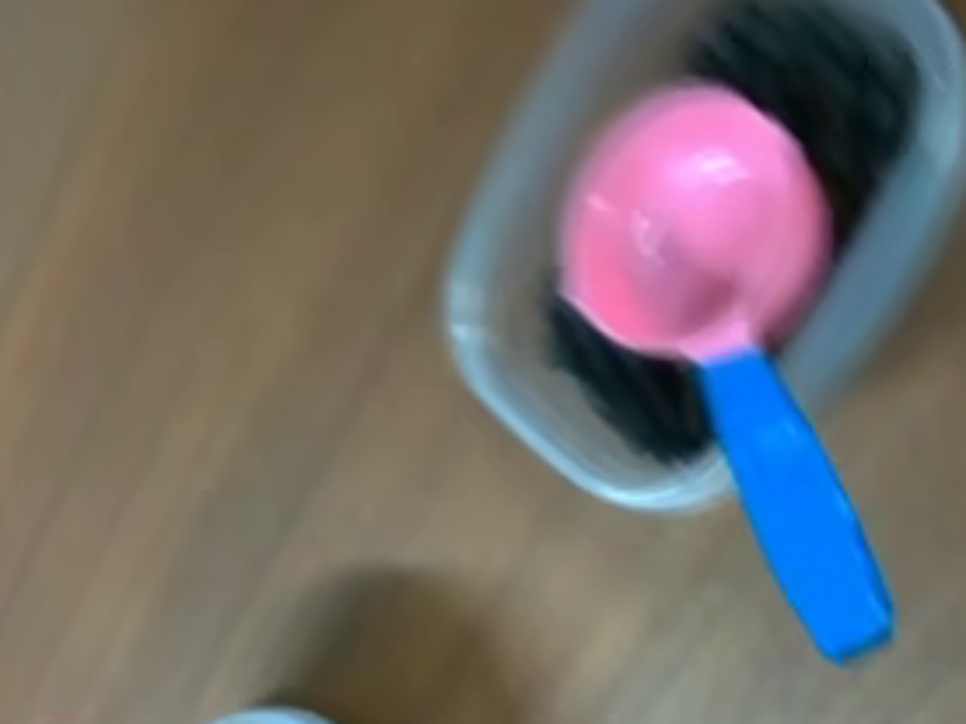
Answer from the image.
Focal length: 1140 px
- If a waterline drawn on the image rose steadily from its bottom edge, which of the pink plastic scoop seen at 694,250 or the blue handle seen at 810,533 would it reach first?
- the blue handle
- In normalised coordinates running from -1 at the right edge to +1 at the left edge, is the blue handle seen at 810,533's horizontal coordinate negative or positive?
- negative
